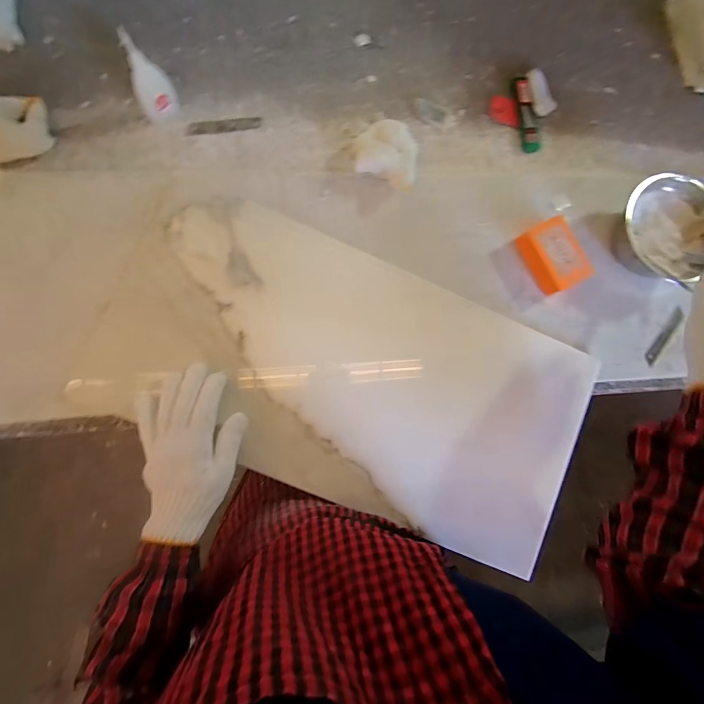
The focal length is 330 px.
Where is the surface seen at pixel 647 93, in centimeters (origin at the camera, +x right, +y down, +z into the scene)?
(48.2, -42.2, 53.5)

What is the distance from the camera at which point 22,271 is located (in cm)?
39.2

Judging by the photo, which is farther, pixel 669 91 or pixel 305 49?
pixel 669 91

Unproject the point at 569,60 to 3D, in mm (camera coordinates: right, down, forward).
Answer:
(343, -459, 517)

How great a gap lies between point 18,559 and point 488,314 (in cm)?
189.1

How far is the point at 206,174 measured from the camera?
42.6 cm

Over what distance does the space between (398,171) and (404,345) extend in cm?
22.7

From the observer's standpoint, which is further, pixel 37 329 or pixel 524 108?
pixel 524 108

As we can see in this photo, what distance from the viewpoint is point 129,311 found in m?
0.392

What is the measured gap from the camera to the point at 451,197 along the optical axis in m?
0.457

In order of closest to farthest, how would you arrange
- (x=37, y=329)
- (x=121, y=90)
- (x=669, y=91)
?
1. (x=37, y=329)
2. (x=121, y=90)
3. (x=669, y=91)

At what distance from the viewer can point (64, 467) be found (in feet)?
3.570

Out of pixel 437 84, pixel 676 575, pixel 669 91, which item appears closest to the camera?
pixel 676 575

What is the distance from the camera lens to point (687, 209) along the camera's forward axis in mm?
452

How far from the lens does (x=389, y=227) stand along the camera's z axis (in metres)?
0.449

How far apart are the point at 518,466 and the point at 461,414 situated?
98mm

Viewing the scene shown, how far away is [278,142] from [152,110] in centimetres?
15.5

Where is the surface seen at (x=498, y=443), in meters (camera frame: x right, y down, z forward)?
(0.195, 0.122, 0.437)

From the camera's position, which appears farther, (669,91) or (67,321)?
(669,91)

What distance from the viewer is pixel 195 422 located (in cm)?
35.6

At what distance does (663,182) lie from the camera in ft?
1.443

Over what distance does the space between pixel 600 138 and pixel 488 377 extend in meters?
0.428

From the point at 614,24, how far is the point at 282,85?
56.2 cm
